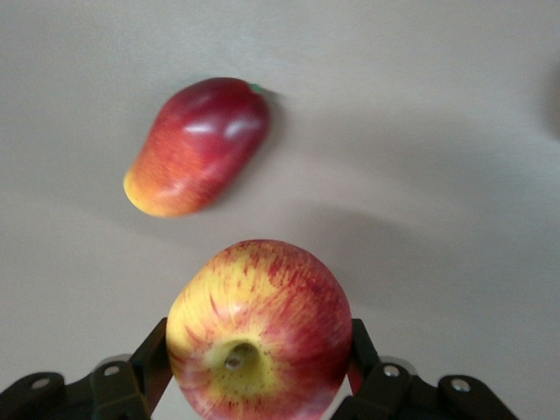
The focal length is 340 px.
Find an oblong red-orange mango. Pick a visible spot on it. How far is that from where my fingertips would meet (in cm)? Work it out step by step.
Where the fingertips would meet: pixel (261, 342), depth ≈ 16.4 cm
Oblong red-orange mango: pixel (198, 144), depth ≈ 20.6 cm
Ahead = object depth − fingertip depth = 20.6 − 16.4 = 4.2 cm
Right of the fingertips ≈ -4.1 cm
Down from the fingertips ≈ -10.4 cm
Straight-line distance = √(ahead² + right² + down²) = √(4.2² + (-4.1)² + (-10.4)²) = 11.9 cm
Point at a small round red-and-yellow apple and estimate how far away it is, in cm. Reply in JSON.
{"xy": [260, 328], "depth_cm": 11.6}
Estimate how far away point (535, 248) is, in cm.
24.7
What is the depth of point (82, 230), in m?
0.30
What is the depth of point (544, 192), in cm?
23.5
